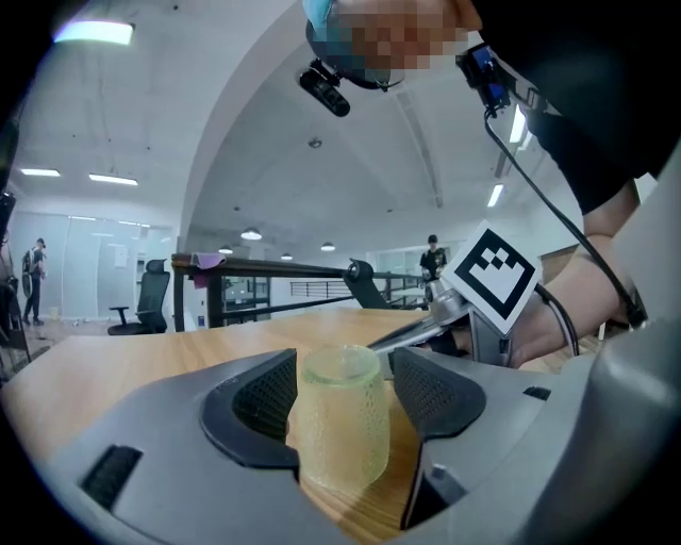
How far apart are the surface at (395, 186) and the surface at (447, 209) in real space, point to point, in m? A rough figure will do.
2.2 m.
How far apart are the surface at (409, 131) and the surface at (206, 171) in real space, point to point, in m? A rough figure will do.
3.1 m.
How far apart are the surface at (256, 161) and the surface at (457, 281) in real space, point to point, in m? A rough figure will do.
3.6 m.
depth from camera for the surface at (206, 171)
Give it in m. A rough figure will do.
1.3 m.
Give me the depth of the surface at (447, 209). Give it in m. A rough figure will do.
4.5 m.
Quick one: depth of the surface at (409, 131), in m? A rough figure will do.
2.1 m.
Determine whether the surface at (457, 281) is positioned farther from the camera than the surface at (211, 198).
No.
What's the depth of the surface at (395, 186) in this frame, in m? A rough figure will do.
3.7 m.
